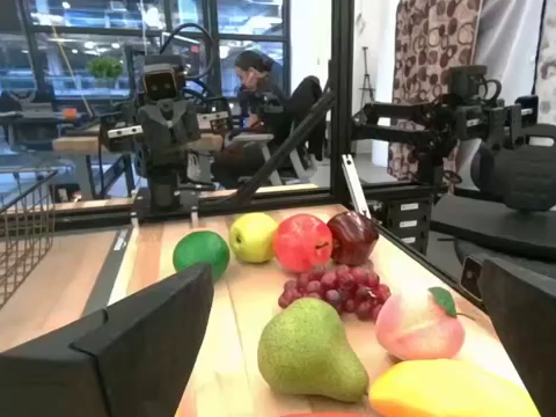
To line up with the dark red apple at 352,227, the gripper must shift right.
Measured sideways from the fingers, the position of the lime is 15.4 cm left.
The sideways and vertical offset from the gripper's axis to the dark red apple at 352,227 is 4.8 cm right and 15.1 cm down.
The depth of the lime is 48.3 cm.
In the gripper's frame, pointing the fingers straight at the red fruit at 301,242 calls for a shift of 2.5 cm left and 15.3 cm down.
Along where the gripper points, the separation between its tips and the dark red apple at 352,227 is 40.8 cm.
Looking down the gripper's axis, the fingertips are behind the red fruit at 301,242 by 35.9 cm.
